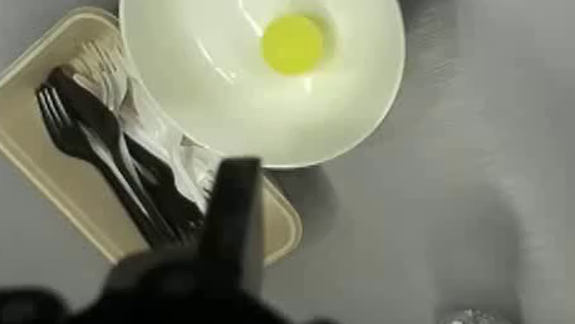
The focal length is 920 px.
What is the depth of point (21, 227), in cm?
76.2
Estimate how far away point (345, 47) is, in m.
0.597
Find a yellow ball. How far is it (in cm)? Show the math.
Position in the image: (293, 38)
Edges: (261, 43), (325, 43)
Apparent size = 325 − 261 = 64 px
Physical size ≈ 4.1 cm
Depth = focal length × physical size ÷ apparent size = 920 × 4.1 ÷ 64 = 58.9 cm
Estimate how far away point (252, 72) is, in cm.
61.6
